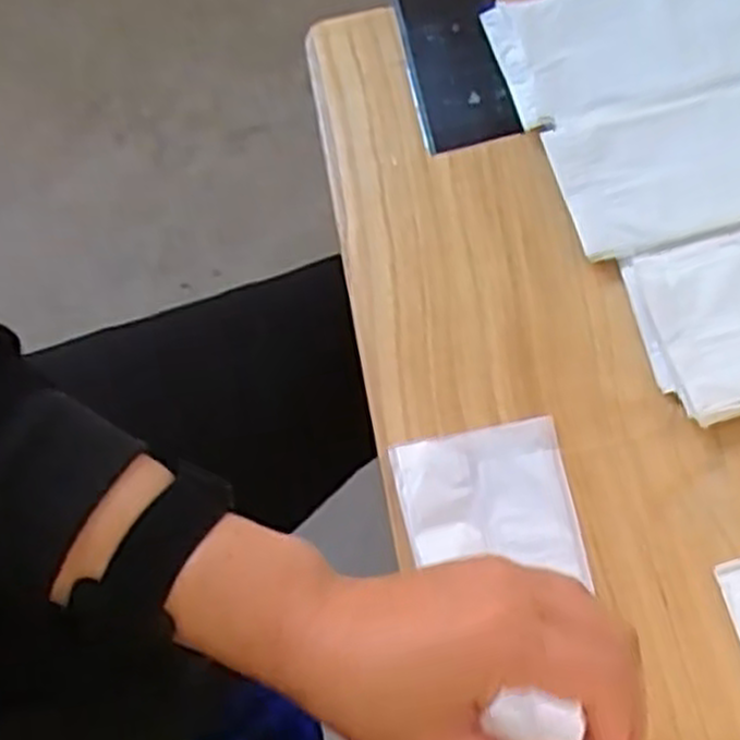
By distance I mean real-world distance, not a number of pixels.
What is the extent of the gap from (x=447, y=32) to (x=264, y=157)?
0.644 metres

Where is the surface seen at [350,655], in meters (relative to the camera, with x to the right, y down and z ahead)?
(-0.006, 0.092, 0.272)

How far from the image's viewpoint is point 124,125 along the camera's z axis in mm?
1225

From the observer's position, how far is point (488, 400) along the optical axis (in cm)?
42.8

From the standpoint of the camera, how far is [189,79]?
1235 millimetres

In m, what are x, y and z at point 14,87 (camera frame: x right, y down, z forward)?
(-0.511, -0.407, 1.358)

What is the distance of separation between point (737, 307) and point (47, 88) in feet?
3.871

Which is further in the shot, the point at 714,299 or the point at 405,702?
the point at 714,299

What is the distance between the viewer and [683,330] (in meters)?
0.418

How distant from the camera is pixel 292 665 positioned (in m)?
0.278

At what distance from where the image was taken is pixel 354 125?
0.518 meters

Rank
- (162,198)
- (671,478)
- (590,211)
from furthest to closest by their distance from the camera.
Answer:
(162,198)
(590,211)
(671,478)

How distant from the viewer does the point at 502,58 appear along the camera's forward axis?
510 millimetres

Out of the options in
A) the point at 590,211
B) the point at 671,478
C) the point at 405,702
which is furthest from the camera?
the point at 590,211

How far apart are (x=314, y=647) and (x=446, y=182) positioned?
0.978ft

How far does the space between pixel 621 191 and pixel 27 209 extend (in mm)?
977

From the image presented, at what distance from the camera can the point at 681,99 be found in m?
0.479

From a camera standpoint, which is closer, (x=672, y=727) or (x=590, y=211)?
(x=672, y=727)

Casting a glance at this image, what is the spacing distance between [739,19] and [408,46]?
0.196 metres

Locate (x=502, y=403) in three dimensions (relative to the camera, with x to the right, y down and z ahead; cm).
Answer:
(6.7, 1.7, 42.6)

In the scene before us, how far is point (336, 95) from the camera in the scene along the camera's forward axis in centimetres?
53.2

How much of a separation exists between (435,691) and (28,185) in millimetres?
1148

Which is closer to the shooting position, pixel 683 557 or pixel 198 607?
pixel 198 607
